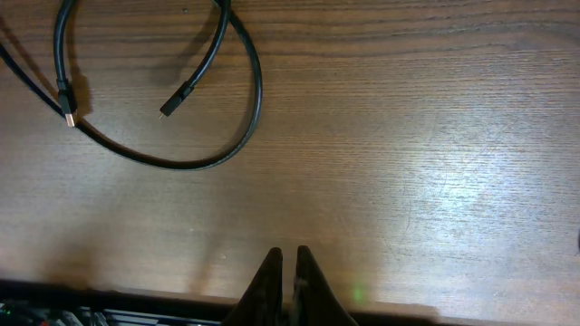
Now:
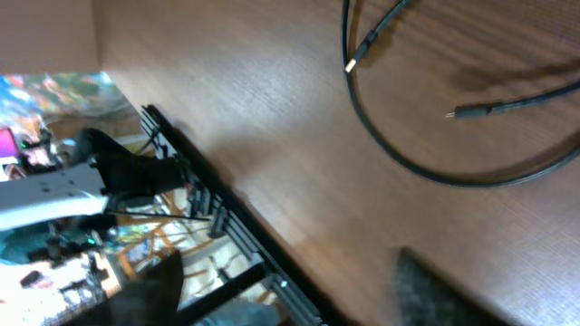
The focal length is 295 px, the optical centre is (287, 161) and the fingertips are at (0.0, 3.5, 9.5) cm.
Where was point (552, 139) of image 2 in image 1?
[244, 83]
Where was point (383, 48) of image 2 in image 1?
[85, 88]
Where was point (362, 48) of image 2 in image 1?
[63, 100]
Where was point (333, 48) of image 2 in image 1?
[48, 111]
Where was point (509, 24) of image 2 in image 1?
[148, 19]
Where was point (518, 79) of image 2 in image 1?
[191, 56]
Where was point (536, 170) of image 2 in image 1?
[254, 110]
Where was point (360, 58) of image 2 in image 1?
[71, 108]
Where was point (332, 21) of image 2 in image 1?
[20, 88]
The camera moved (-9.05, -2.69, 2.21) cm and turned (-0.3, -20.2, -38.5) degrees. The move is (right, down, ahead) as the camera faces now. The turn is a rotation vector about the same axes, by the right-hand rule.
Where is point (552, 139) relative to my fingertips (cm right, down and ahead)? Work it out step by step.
Match in image 1: (244, 83)
Lens distortion: small
Without the rotation = (244, 83) rotated by (0.3, 20.2, 38.5) degrees = (403, 103)
Shift in x = 403 − 552 = -149 px
Pixels from centre = 403 − 287 = 116 px
Depth = (focal length × move right − pixels from centre × move ahead) / shift = (295 × (-9.05) − 116 × 2.21) / (-149) = (-2669.75 − 256.36) / (-149) = -2926.11 / (-149) = 19.6 cm
Right of the camera ≈ 17.8 cm
Down from the camera ≈ -1.5 cm
From the fingertips = (right, down, depth) − fingertips = (17.8, -1.5, 19.6) − (0.0, 3.5, 9.5) = (17.8, -5.0, 10.1) cm
Would the fingertips close on that exact spot? no
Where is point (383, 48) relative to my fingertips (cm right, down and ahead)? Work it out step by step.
Match in image 1: (85, 88)
Lens distortion: small
Without the rotation = (85, 88) rotated by (0.3, 20.2, 38.5) degrees = (280, 29)
Shift in x = 280 − 383 = -103 px
Pixels from centre = 280 − 287 = -7 px
Depth = (focal length × move right − pixels from centre × move ahead) / shift = (295 × (-9.05) − (-7) × 2.21) / (-103) = (-2669.75 − (-15.47)) / (-103) = -2654.28 / (-103) = 25.8 cm
Right of the camera ≈ 8.5 cm
Down from the camera ≈ -10.0 cm
From the fingertips = (right, down, depth) − fingertips = (8.5, -10.0, 25.8) − (0.0, 3.5, 9.5) = (8.5, -13.5, 16.3) cm
Would the fingertips close on that exact spot? no
